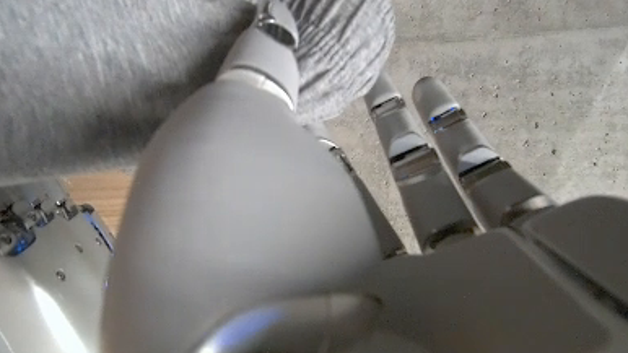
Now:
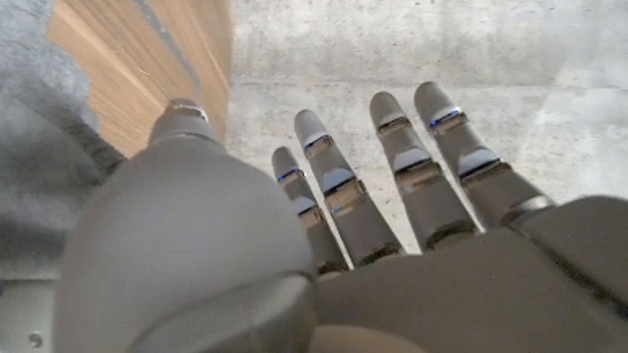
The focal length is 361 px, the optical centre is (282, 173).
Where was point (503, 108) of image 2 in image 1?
[573, 56]
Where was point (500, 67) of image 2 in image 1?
[571, 8]
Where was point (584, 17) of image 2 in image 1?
out of view
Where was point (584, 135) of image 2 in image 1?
out of view
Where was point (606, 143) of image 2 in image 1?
out of view
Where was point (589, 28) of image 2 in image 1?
out of view
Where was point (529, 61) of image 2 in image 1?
out of view
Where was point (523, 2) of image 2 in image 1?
out of view
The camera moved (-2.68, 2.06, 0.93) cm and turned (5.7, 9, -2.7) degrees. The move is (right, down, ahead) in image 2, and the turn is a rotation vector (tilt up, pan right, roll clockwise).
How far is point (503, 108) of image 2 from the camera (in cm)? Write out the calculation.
In image 1: (573, 56)
Lens distortion: small, but non-square pixels can throw off triangulation
Depth by eye: about 77.9 cm
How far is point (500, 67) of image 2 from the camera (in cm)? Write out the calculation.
In image 1: (571, 8)
Lens distortion: small, but non-square pixels can throw off triangulation
Depth by eye: about 78.9 cm
